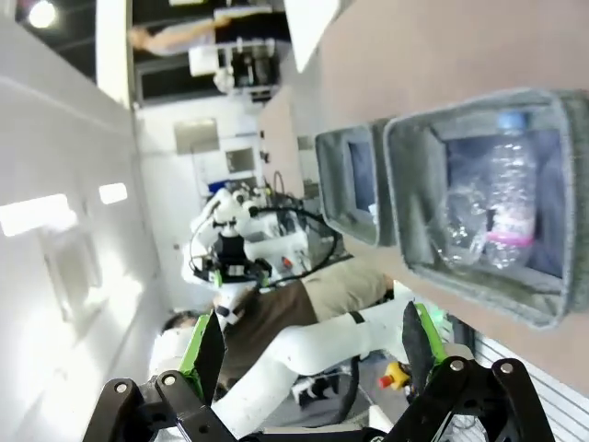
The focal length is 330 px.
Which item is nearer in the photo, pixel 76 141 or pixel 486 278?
pixel 486 278

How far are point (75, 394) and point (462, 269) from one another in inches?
101.33

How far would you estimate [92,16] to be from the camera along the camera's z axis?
14.672 ft

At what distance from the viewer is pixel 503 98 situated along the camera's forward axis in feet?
0.81

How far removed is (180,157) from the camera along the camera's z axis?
5.75m

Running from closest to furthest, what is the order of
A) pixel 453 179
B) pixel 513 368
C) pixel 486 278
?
pixel 513 368 → pixel 486 278 → pixel 453 179

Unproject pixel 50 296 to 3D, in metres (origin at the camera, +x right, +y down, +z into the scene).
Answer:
(-1.750, 0.478, 1.966)

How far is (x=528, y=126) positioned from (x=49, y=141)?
318.8 cm

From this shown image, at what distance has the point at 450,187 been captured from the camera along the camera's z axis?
1.481 ft

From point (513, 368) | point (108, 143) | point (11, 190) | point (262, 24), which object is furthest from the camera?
point (108, 143)

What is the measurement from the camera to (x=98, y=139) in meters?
3.65

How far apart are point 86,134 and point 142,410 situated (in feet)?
13.29

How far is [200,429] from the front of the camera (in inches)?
3.08

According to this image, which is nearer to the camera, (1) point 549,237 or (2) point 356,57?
(1) point 549,237

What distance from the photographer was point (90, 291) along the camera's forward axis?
271.3 cm

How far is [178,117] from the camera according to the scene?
18.760 ft

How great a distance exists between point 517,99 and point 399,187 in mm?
236

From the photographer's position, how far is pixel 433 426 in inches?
2.82

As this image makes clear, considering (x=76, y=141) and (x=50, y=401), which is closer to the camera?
(x=50, y=401)

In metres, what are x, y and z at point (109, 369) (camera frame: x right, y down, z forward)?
(-1.674, 1.283, 2.603)

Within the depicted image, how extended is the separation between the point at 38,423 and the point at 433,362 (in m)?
2.24

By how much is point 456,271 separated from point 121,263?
4107mm

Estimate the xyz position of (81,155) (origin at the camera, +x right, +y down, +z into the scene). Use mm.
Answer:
(-2257, -799, 3068)
